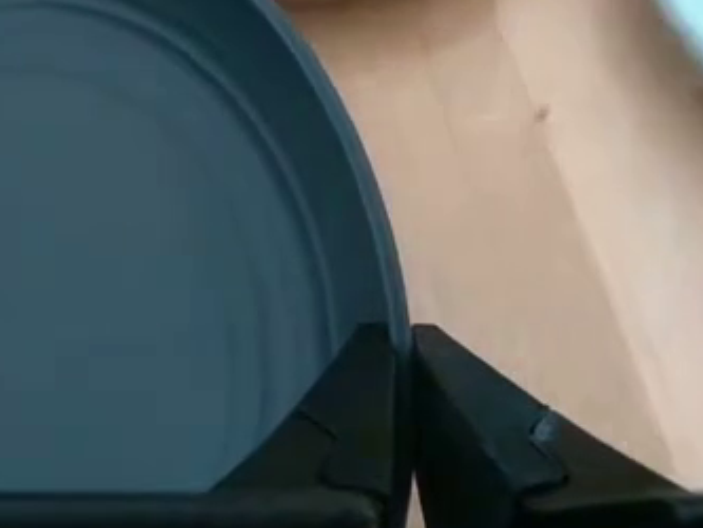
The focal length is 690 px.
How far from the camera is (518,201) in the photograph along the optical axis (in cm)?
20.4

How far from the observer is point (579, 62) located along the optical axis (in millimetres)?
215

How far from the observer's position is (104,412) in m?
0.133

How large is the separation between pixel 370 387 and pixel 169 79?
81 mm

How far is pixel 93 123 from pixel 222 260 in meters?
0.039

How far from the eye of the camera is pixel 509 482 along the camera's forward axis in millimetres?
62

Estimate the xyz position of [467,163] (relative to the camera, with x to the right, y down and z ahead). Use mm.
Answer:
(35, -31, 210)

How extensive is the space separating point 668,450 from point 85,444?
0.466ft

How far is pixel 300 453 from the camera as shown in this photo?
65 mm

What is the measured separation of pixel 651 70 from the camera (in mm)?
211

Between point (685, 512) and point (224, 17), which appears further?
point (224, 17)

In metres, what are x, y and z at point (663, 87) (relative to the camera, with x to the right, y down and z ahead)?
(0.095, -0.054, 0.209)

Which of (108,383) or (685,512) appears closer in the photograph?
(685,512)

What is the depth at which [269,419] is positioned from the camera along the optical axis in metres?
0.126

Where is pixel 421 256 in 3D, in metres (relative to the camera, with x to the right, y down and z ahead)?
(0.020, -0.002, 0.203)

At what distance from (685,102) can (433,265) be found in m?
0.091

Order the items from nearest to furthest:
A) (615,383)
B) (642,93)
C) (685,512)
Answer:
(685,512) < (615,383) < (642,93)

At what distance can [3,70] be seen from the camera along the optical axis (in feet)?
0.452

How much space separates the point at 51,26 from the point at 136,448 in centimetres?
8.7

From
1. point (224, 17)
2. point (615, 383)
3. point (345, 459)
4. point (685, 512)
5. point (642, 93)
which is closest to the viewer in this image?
point (685, 512)

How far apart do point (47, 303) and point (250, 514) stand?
0.116 metres

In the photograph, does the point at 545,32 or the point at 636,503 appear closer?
the point at 636,503

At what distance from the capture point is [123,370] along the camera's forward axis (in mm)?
132
